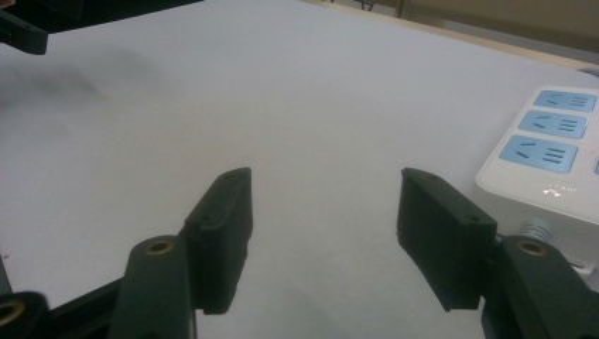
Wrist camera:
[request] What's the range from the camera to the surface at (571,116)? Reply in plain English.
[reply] 0.209m from the camera.
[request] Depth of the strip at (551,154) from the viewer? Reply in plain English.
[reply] That's 0.180m.
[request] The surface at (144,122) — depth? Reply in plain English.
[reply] The camera is 0.268m from the surface at (144,122).
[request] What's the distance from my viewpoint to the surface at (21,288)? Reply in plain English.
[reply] I'd estimate 0.157m.
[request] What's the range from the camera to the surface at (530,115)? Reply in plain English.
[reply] Estimated at 0.218m.
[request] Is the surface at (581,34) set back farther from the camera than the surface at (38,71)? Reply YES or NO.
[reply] YES.
